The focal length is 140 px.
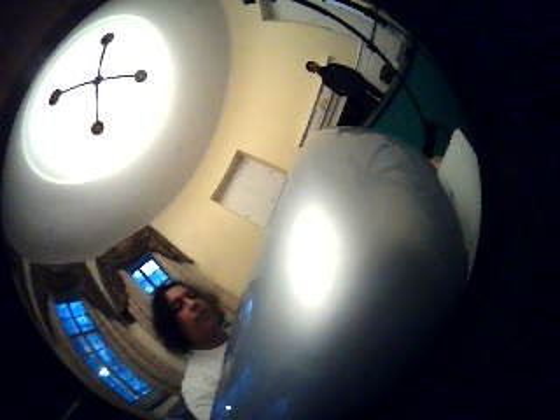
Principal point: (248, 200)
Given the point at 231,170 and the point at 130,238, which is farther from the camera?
the point at 231,170

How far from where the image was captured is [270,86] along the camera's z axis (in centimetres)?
291.9

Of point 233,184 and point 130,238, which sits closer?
point 130,238

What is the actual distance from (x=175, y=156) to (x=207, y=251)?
2.470 metres

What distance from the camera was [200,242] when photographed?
2.895 m

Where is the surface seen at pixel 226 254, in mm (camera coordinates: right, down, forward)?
(-471, 1169, 2797)

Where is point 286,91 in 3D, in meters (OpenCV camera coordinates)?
(0.993, -2.884, 2.885)

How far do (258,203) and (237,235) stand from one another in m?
0.995

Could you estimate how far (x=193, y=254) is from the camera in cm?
270.0

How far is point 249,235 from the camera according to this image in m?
3.104

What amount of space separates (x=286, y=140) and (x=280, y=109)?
87.8cm

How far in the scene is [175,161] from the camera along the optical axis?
10.486ft

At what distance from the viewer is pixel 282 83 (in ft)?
9.173

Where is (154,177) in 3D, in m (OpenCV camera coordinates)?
(-2.261, -0.563, 2.847)

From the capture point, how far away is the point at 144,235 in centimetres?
259.2

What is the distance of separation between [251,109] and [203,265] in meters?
4.087

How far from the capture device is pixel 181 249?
2.732 meters

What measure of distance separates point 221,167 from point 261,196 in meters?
1.489

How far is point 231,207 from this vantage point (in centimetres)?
351.5

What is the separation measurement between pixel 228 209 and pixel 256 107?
2.888 m

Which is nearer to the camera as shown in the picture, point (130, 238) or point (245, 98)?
point (130, 238)
